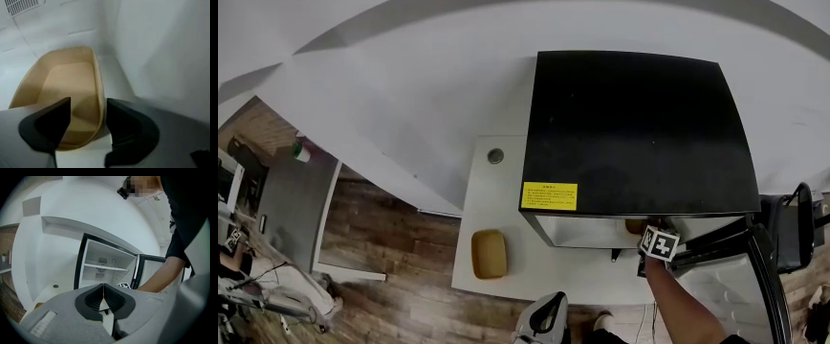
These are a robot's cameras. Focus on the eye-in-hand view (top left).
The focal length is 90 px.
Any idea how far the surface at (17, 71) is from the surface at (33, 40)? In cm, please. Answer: 12.7 centimetres.
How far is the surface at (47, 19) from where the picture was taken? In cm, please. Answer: 11.6 centimetres.
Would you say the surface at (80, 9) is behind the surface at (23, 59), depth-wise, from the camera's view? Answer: No.
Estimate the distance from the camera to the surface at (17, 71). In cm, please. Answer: 18.6 centimetres.
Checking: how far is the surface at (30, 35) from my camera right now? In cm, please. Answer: 13.0 centimetres.
